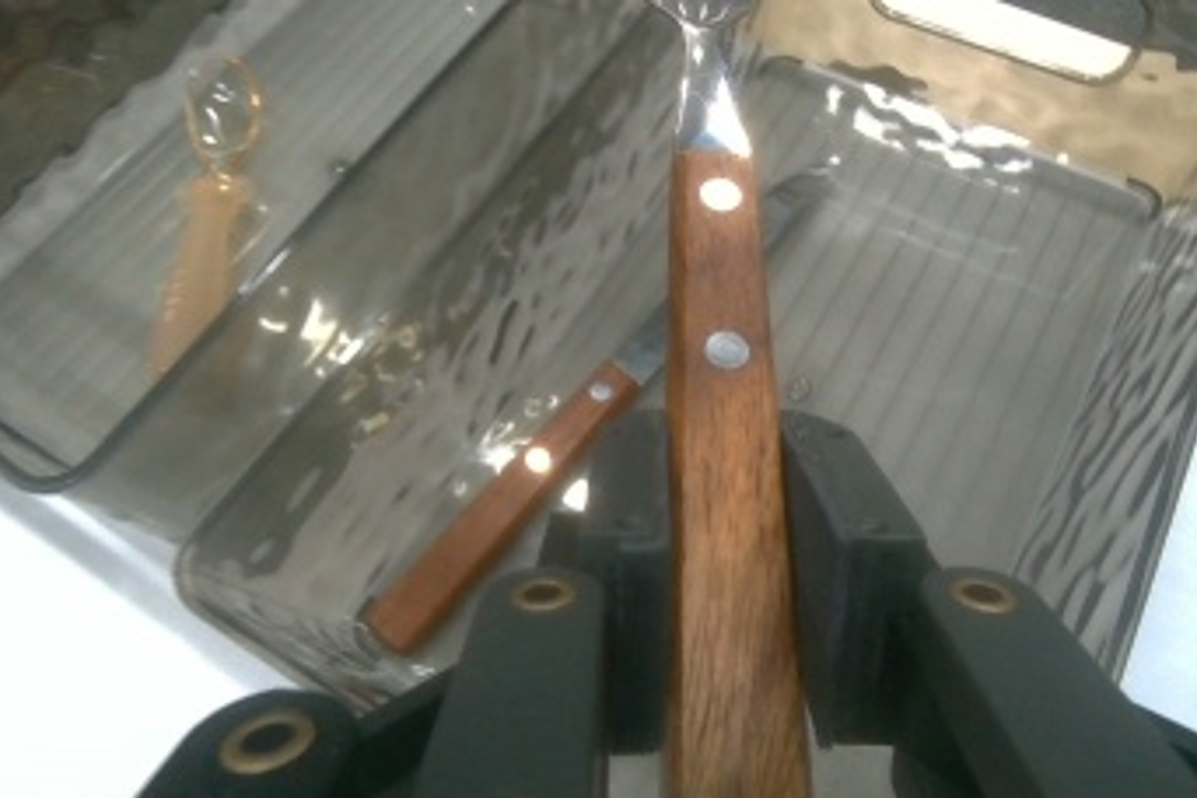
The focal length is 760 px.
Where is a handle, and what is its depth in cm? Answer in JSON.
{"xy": [414, 603], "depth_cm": 20.0}
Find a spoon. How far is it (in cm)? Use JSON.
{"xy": [225, 96], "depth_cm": 28.5}
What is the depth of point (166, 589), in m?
0.216
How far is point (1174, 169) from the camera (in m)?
0.247
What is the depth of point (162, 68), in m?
0.286
